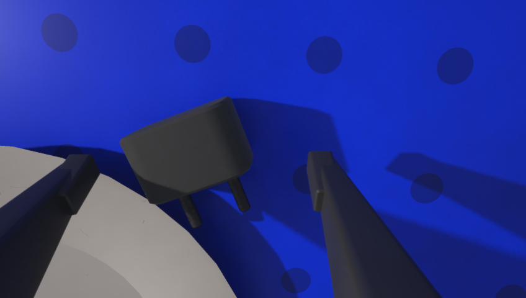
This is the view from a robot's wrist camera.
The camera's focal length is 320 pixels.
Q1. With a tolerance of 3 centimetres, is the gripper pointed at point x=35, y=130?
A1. no

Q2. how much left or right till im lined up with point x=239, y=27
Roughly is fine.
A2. 1 centimetre to the right

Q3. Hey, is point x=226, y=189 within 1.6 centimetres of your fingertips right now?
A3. no

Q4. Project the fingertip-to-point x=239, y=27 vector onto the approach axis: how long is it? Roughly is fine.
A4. 4 centimetres

